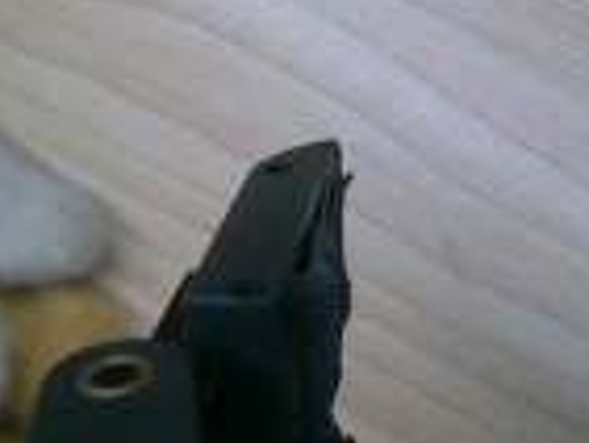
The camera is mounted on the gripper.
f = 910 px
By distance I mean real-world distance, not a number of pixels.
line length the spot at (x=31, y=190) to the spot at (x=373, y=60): 2.6 in
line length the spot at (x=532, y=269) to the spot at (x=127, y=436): 3.9 in
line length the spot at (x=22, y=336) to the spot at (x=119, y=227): 1.0 in
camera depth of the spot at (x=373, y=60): 6.7 in
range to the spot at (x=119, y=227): 6.6 in
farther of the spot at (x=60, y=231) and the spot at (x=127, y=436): the spot at (x=60, y=231)
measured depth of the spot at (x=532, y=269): 5.9 in
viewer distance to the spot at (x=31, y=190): 6.6 in
